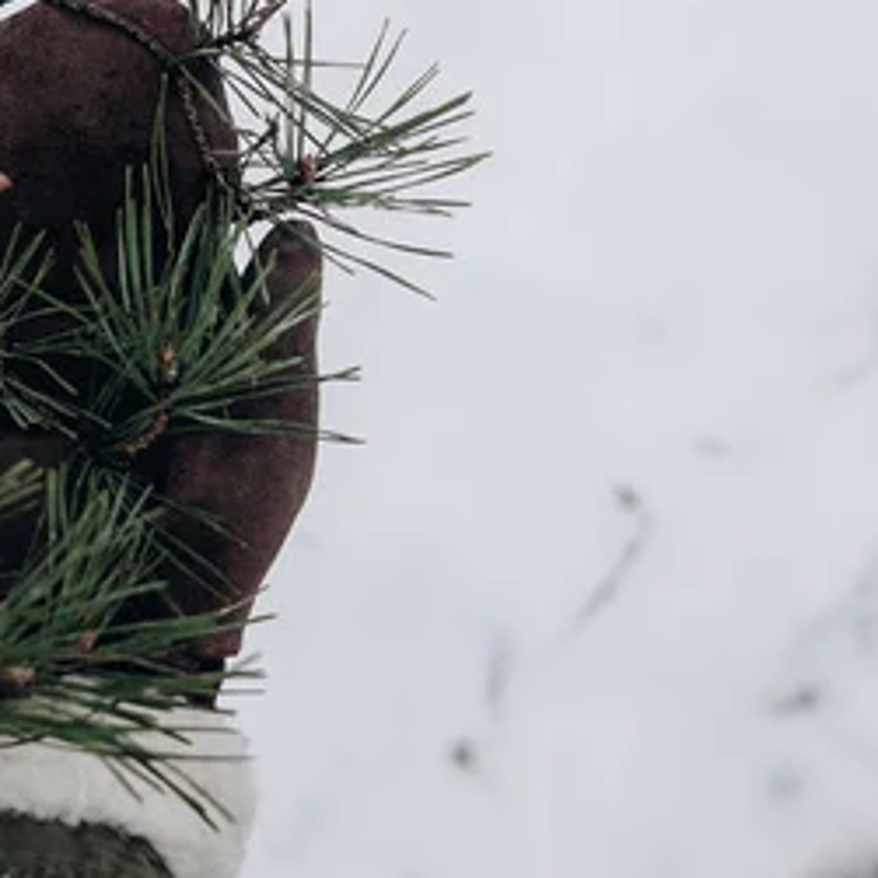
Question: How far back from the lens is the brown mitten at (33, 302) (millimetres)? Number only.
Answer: 985

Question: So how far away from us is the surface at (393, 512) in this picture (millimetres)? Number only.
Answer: 1087

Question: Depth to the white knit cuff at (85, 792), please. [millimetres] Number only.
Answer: 861

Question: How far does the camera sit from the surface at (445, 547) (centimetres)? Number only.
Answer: 107.9

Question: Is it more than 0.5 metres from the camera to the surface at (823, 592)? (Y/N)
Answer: Y

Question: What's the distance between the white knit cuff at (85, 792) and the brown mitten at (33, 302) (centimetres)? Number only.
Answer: 19.9

